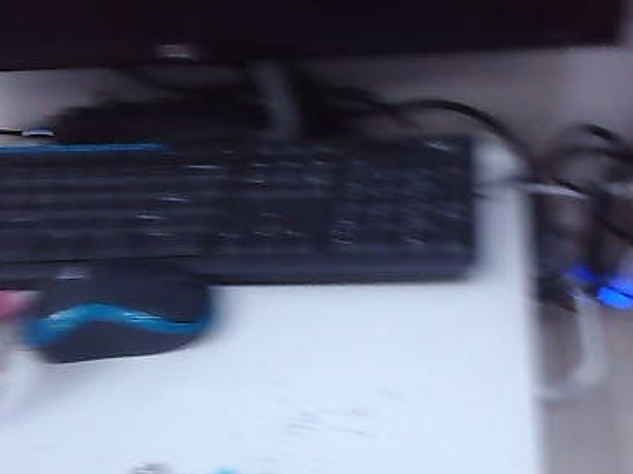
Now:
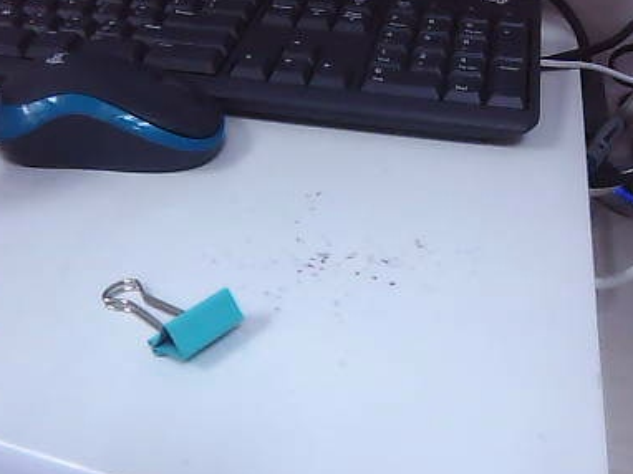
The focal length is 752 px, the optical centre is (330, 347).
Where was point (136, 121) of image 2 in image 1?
[142, 316]
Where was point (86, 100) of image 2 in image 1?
[98, 307]
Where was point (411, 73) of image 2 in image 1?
[368, 231]
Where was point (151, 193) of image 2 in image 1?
[159, 373]
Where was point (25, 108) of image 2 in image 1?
[47, 319]
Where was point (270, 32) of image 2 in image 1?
[247, 206]
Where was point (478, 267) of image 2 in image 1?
[436, 407]
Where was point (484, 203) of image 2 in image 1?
[439, 341]
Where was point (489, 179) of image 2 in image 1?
[442, 317]
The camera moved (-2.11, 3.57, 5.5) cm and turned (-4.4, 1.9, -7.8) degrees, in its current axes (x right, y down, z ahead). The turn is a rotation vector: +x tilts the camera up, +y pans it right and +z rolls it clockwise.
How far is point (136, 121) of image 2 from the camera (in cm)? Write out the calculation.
In image 1: (142, 316)
Lens distortion: small
Without the rotation = (142, 316) rotated by (4.4, -1.9, 7.8) degrees = (124, 230)
Shift in y = 230 - 121 = 109 px
Pixels from centre = 230 - 347 = -117 px
Depth = (focal length * move down - pixels from centre * move ahead) / shift = (752 * 3.57 - (-117) * 5.5) / 109 = (2684.64 - (-643.5)) / 109 = 3328.14 / 109 = 30.5 cm
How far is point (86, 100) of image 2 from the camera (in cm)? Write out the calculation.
In image 1: (98, 307)
Lens distortion: small
Without the rotation = (98, 307) rotated by (4.4, -1.9, 7.8) degrees = (80, 215)
Shift in y = 215 - 100 = 115 px
Pixels from centre = 215 - 347 = -132 px
Depth = (focal length * move down - pixels from centre * move ahead) / shift = (752 * 3.57 - (-132) * 5.5) / 115 = (2684.64 - (-726)) / 115 = 3410.64 / 115 = 29.7 cm
